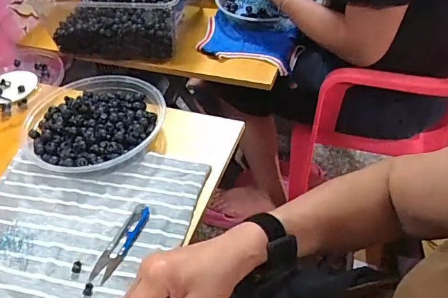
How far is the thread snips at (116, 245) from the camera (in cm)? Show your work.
Opposite edges: (147, 206), (84, 292)
Actual span ≈ 12.3 cm
Apparent span = √((147 - 84)² + (292 - 206)²) = 107 px
Focal length ≈ 420 px
Distance = focal length × actual span / apparent span = 420 × 12.3 / 107 = 48.3 cm
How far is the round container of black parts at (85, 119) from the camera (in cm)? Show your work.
Opposite edges: (25, 146), (165, 105)
Actual span ≈ 21.6 cm
Apparent span = √((165 - 25)² + (146 - 105)²) = 146 px
Distance = focal length × actual span / apparent span = 420 × 21.6 / 146 = 62.1 cm
